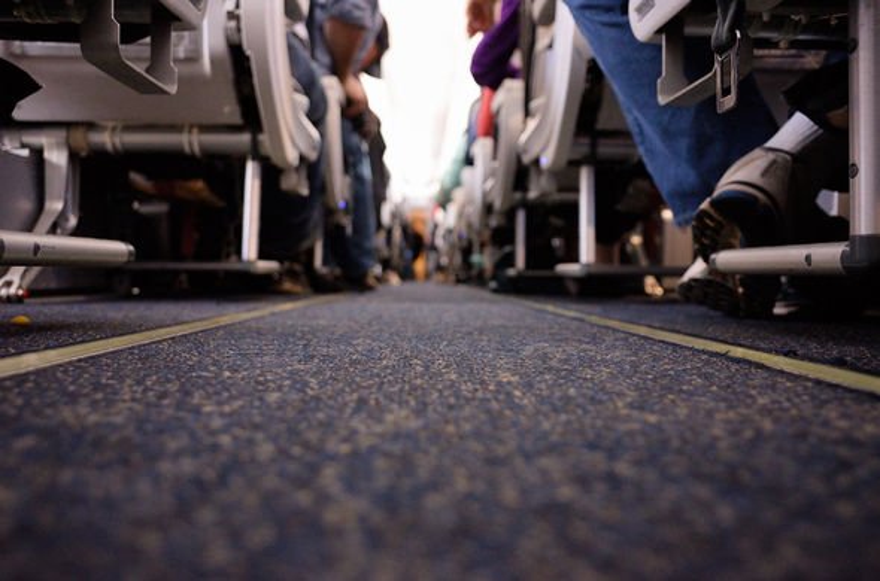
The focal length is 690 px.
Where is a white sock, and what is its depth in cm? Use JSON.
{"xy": [794, 134], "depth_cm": 69.1}
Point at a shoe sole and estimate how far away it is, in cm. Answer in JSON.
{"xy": [716, 291], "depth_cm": 81.4}
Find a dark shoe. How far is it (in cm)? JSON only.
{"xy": [746, 225], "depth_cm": 72.6}
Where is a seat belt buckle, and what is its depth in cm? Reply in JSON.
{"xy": [727, 76], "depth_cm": 58.3}
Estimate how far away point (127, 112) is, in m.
1.029
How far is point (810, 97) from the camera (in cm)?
63.5
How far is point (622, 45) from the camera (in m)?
0.832
